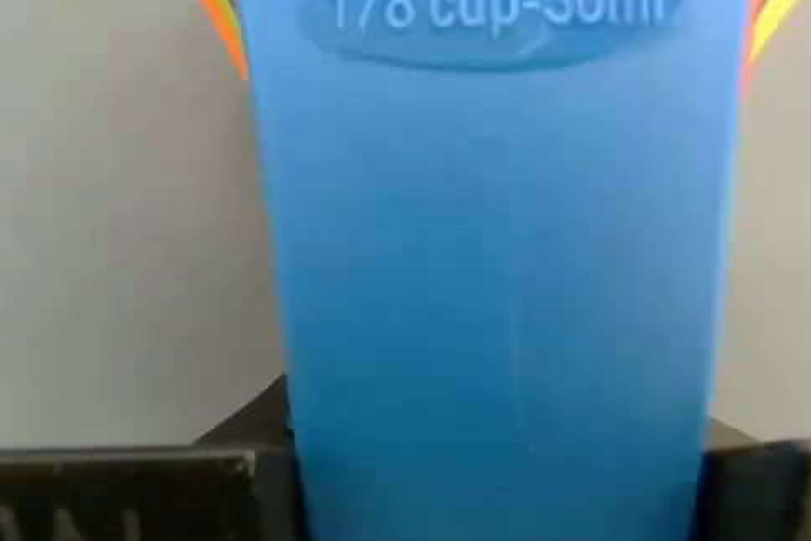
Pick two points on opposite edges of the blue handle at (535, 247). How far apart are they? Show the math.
Physical size ≈ 4.5 cm
Edges: (275, 247), (724, 247)
Apparent size = 724 − 275 = 449 px
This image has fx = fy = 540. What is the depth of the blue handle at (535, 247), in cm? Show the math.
Distance = focal length × physical size / apparent size = 540 × 4.5 / 449 = 5.4 cm
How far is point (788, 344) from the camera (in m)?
0.13
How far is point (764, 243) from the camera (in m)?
0.13
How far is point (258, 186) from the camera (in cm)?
12.2
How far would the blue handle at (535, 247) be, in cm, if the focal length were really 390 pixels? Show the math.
Distance = focal length × physical size / apparent size = 390 × 4.5 / 449 = 3.9 cm
